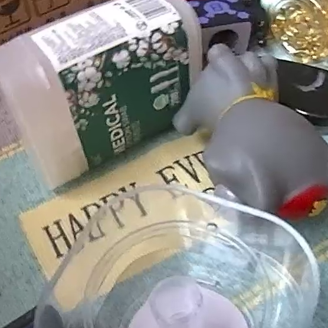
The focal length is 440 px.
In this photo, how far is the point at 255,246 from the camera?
140 mm

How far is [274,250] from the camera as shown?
0.450ft

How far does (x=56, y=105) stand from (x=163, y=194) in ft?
0.169

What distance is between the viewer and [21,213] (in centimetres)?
18.8

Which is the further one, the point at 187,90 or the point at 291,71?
the point at 291,71

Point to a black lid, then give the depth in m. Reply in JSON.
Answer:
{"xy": [317, 90], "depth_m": 0.205}

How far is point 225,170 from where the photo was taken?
14.5cm

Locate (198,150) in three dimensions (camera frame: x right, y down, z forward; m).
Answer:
(0.016, -0.006, 0.200)

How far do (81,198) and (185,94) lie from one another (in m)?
0.065

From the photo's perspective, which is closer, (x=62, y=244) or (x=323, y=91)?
(x=62, y=244)

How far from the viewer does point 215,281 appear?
0.145 m

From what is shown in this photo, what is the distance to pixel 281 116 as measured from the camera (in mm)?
150

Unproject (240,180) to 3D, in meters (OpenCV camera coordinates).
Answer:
(0.025, 0.005, 0.142)

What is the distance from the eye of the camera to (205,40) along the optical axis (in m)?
0.228

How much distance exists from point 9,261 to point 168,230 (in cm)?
7.2

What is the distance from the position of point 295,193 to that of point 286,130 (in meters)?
0.022

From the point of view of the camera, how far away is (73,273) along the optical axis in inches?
5.74

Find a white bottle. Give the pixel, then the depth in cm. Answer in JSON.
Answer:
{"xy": [102, 75], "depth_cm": 16.2}

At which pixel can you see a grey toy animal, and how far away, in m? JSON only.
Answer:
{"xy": [255, 140], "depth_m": 0.144}

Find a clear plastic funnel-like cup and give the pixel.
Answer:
(179, 317)

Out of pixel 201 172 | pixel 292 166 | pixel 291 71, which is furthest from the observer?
pixel 291 71
